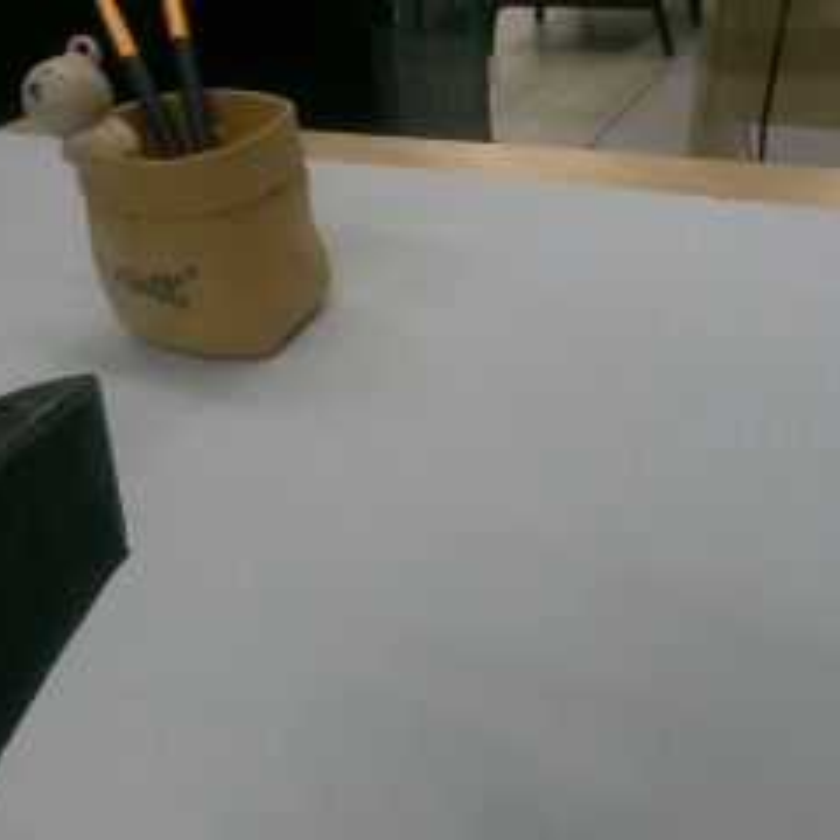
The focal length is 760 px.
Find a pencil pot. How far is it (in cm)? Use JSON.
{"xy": [208, 246], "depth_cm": 25.2}
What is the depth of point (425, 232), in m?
0.355
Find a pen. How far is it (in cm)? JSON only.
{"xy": [155, 113], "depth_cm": 27.4}
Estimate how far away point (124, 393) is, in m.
0.273
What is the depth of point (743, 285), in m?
0.288
